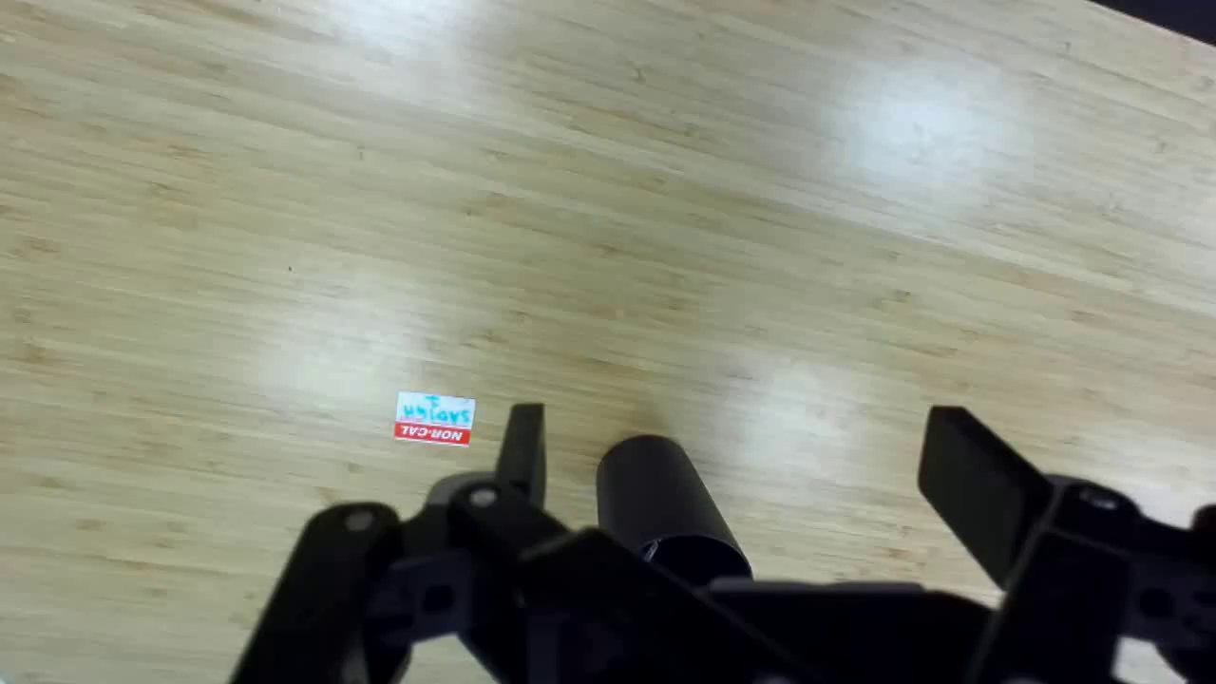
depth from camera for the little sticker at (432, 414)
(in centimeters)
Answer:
Maybe 47.2cm.
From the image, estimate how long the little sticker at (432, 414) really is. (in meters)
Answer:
About 0.050m.
